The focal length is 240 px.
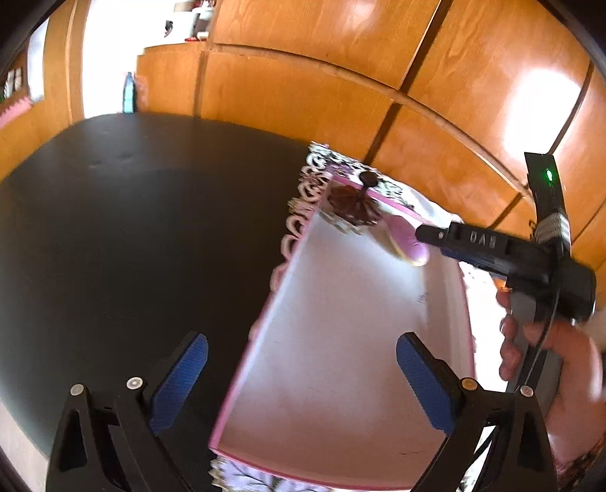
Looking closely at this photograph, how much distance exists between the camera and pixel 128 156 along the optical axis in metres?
0.267

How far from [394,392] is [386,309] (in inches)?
3.07

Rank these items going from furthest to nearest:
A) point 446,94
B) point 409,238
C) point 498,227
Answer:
point 498,227 > point 446,94 > point 409,238

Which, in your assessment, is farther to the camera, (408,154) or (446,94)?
(408,154)

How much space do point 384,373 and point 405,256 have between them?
0.133 m

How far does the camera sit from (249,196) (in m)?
0.260

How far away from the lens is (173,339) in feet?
0.450

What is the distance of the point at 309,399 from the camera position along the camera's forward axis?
0.133 m

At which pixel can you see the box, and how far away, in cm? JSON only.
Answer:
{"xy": [261, 335], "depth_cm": 15.6}

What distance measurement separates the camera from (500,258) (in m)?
0.105

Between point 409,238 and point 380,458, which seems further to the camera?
point 409,238

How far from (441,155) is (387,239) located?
0.940 feet

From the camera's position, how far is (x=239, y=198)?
0.255m

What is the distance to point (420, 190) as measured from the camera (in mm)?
463

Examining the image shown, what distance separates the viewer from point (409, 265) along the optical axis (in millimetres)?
252

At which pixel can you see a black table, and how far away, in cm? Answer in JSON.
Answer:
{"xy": [131, 228], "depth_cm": 18.8}

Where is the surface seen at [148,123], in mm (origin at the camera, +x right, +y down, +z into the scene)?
(-315, -263, 360)

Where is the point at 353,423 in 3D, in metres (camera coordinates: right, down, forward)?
(0.036, 0.122, 0.126)

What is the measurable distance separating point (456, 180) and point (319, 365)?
18.94 inches
